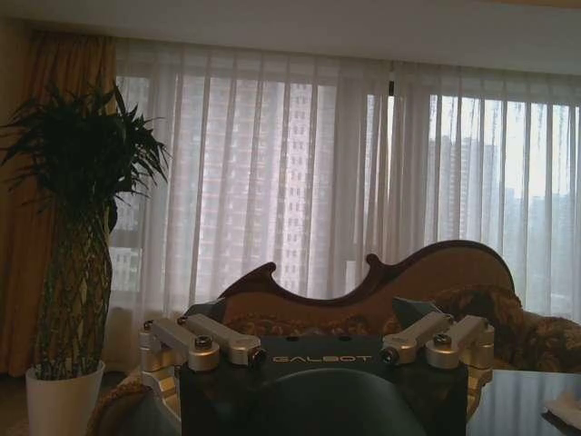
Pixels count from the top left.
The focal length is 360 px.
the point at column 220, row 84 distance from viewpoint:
2.57 metres.
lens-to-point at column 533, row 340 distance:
1.60 metres.
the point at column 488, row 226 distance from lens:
2.64 metres.
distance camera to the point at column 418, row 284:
1.90 metres.
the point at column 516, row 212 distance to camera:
2.66 metres.
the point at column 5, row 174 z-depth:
2.27 metres.
